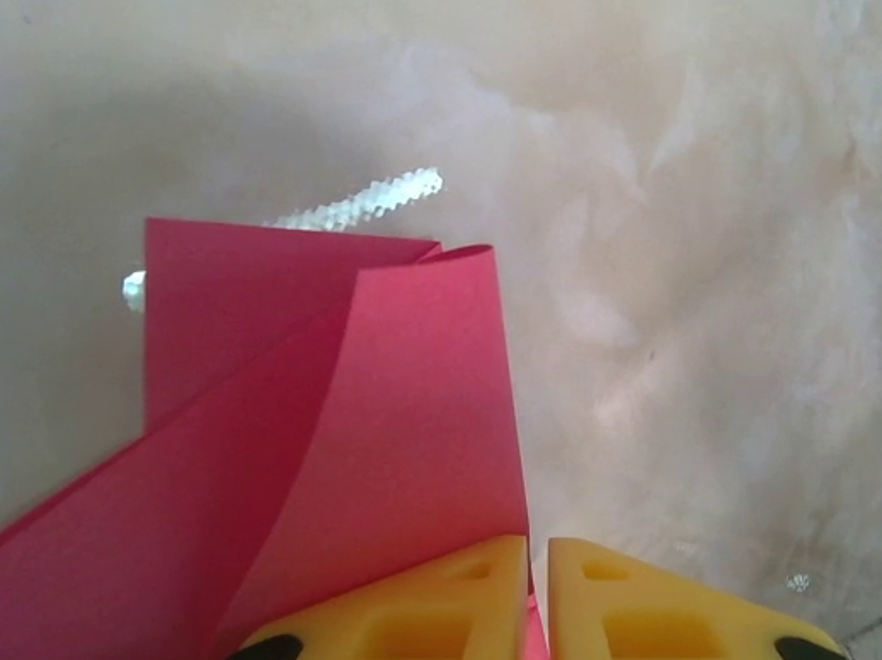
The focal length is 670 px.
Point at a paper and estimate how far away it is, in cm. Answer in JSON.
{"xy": [326, 449], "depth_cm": 7.5}
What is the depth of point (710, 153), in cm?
12.1
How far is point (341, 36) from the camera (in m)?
0.076
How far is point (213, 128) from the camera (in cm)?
6.8
